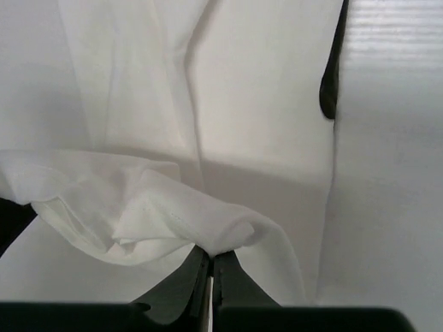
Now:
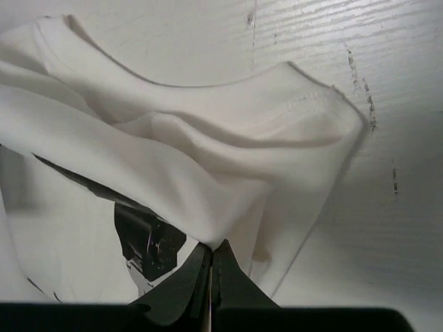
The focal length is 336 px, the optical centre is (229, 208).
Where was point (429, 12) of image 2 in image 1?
out of view
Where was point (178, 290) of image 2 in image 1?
on the gripper
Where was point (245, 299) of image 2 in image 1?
on the gripper
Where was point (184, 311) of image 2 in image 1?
on the gripper
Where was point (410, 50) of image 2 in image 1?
out of view
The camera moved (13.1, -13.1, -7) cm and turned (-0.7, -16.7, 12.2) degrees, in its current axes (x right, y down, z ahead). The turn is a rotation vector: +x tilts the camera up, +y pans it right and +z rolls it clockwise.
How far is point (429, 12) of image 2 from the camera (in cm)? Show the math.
Match in image 1: out of view, so can't triangulate
Depth by eye ≈ 11.9 cm
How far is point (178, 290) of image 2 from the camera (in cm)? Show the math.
Match in image 1: it moves with the camera, so can't triangulate
Depth by eye ≈ 8.7 cm
